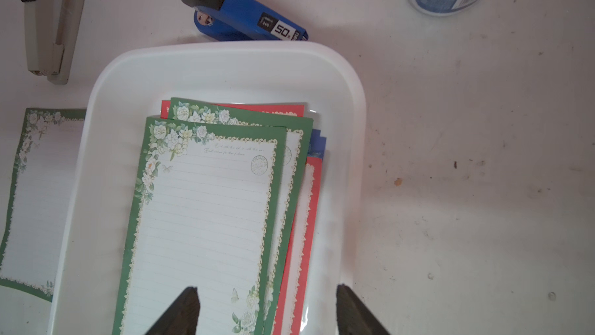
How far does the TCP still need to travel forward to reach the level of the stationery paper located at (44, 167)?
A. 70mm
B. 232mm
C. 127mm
B.
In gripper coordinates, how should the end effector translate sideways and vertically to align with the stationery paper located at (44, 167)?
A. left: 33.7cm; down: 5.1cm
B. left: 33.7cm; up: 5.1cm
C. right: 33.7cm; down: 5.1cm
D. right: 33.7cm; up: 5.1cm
A.
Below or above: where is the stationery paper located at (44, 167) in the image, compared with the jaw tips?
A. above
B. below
A.
